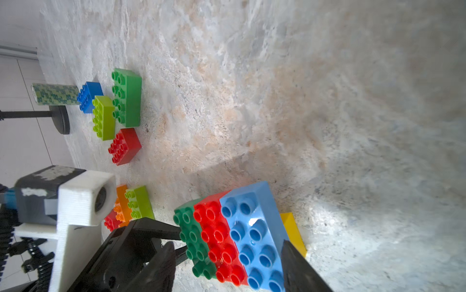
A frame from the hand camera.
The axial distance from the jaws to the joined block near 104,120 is 20.6 centimeters.
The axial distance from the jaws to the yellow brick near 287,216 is 3.0 centimeters.
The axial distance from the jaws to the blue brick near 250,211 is 1.6 centimeters.
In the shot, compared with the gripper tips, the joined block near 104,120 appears higher.
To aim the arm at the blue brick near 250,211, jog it 1.4 centimeters right and 1.0 centimeters up.
